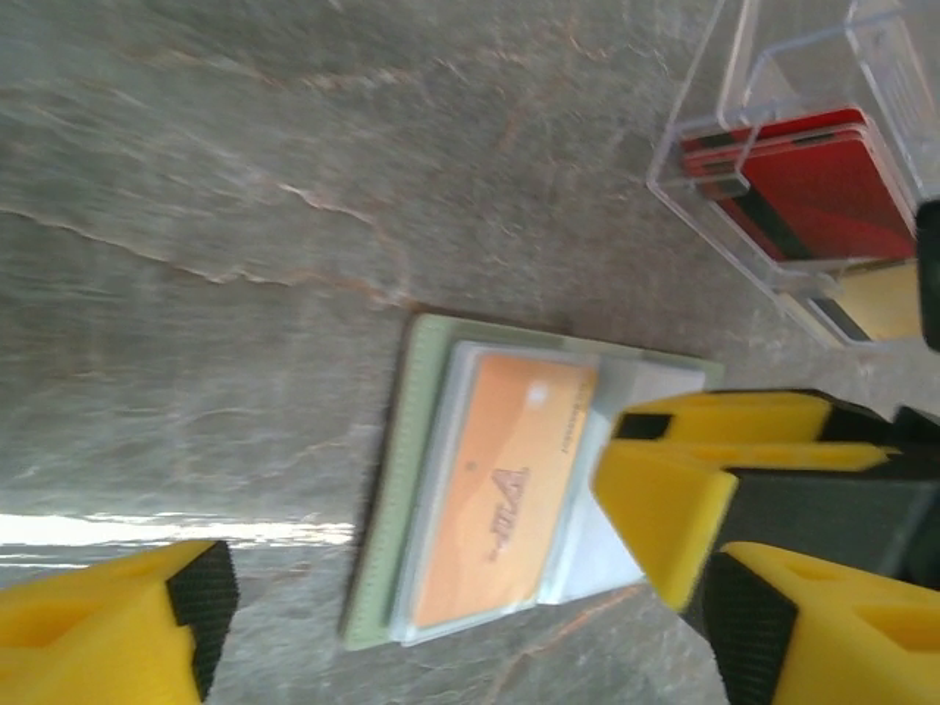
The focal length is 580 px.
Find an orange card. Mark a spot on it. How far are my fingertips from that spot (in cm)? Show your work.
Where the fingertips would meet: at (470, 567), depth ≈ 9.4 cm
Orange card: at (523, 422), depth ≈ 17.9 cm
Ahead = object depth − fingertip depth = 17.9 − 9.4 = 8.5 cm
Right of the fingertips ≈ 1.8 cm
Down from the fingertips ≈ -1.4 cm
Total distance = √(ahead² + right² + down²) = √(8.5² + 1.8² + (-1.4)²) = 8.8 cm
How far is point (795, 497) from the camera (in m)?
0.117
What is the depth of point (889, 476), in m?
0.113
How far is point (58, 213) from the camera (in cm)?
10.7
